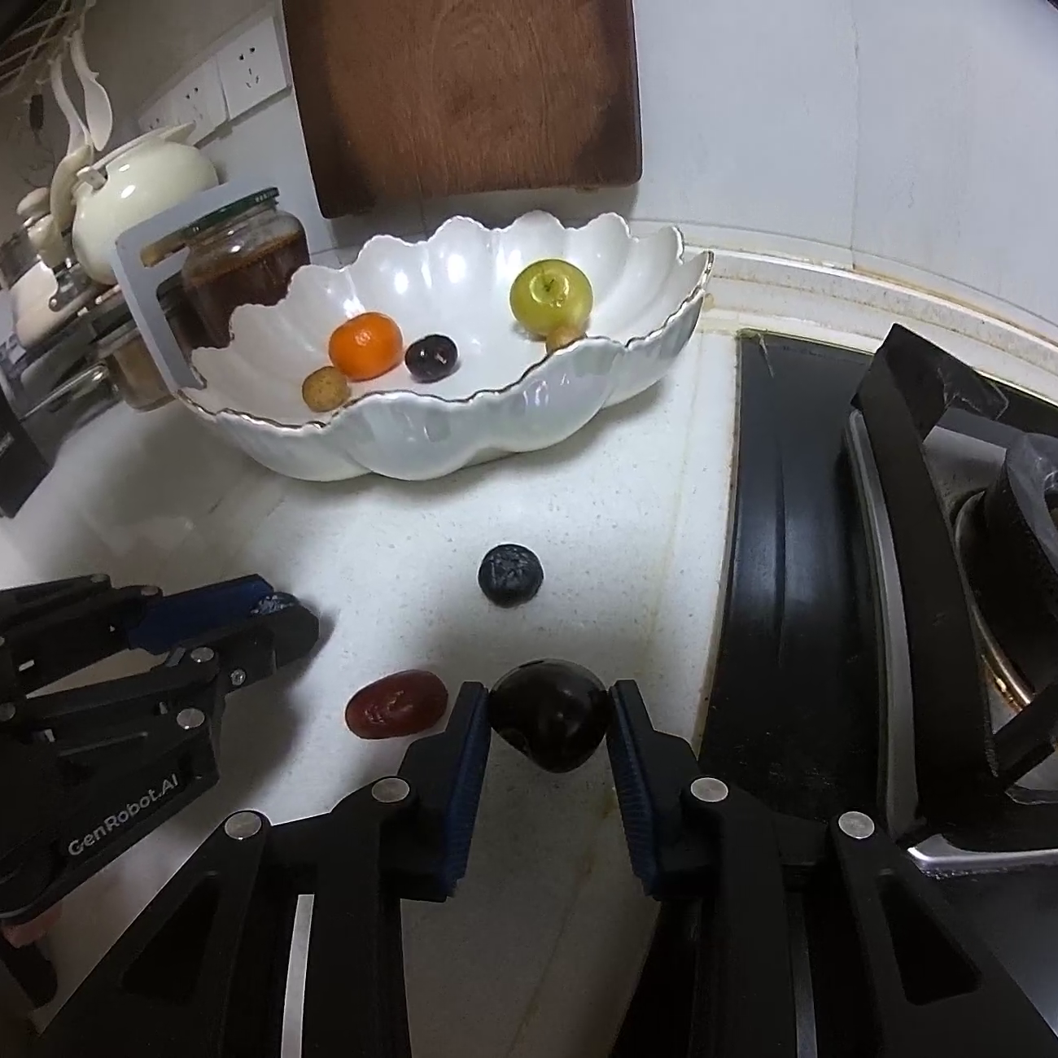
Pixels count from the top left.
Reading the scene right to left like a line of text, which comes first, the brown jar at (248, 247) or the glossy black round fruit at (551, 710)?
the glossy black round fruit
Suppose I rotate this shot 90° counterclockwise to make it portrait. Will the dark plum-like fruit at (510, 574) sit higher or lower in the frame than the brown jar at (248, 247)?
higher
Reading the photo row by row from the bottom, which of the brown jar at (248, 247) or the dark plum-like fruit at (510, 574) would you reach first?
the dark plum-like fruit
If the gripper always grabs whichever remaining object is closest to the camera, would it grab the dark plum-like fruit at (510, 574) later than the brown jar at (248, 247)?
no
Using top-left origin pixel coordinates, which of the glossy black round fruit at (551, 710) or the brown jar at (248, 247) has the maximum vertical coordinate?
the glossy black round fruit
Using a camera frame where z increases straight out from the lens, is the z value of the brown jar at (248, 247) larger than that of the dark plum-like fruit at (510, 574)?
yes
